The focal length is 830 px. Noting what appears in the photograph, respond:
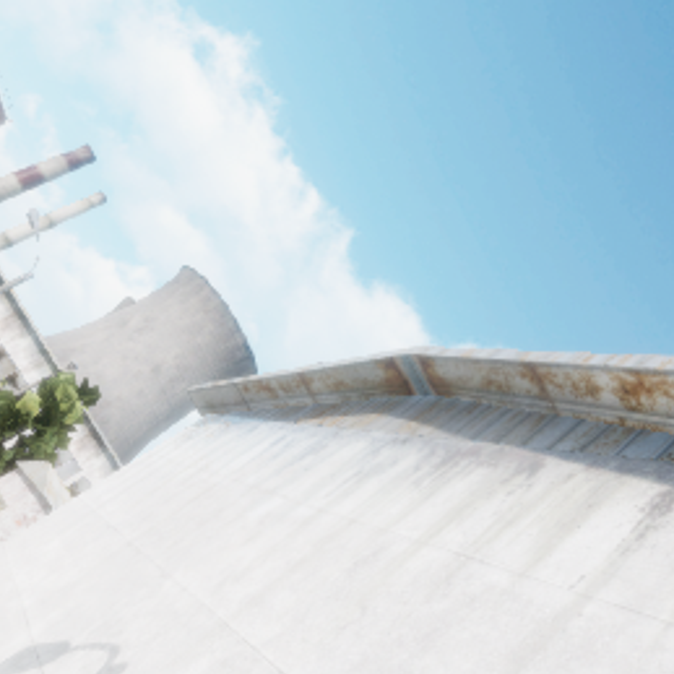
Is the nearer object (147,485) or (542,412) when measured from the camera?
(542,412)

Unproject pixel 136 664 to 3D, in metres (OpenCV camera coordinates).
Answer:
(-1.58, 2.77, 8.04)

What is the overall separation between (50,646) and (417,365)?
15.8 feet

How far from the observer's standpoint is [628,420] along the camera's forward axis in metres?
6.62

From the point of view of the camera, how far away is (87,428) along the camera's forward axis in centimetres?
5972

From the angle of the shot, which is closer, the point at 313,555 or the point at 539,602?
the point at 539,602

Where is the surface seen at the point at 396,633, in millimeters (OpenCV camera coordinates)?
(477, 1981, 5910)

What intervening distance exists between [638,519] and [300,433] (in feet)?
24.7

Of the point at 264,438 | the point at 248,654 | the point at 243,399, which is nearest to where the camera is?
the point at 248,654

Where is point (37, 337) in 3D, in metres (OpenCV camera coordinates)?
(-18.15, -0.40, 58.89)

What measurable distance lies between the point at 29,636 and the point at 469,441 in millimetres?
5542

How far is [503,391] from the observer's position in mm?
8603

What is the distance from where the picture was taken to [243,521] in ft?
33.3

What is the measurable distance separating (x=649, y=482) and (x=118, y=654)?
526 centimetres

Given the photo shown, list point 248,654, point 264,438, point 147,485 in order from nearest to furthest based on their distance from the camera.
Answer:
1. point 248,654
2. point 264,438
3. point 147,485

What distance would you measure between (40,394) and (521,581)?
40368 mm

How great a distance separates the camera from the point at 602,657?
4.43 meters

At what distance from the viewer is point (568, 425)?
7397mm

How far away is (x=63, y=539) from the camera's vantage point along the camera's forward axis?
47.0ft

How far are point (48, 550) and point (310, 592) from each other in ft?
26.4

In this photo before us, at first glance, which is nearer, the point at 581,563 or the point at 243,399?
the point at 581,563

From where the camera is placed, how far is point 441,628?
222 inches

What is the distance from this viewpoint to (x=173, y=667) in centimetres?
755
